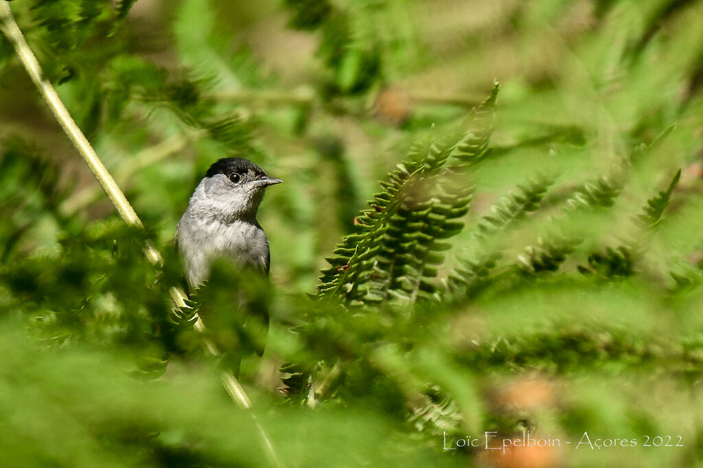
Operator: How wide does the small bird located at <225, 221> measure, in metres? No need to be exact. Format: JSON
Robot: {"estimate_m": 0.04}
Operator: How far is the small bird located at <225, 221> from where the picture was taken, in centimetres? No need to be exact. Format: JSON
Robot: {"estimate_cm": 46}
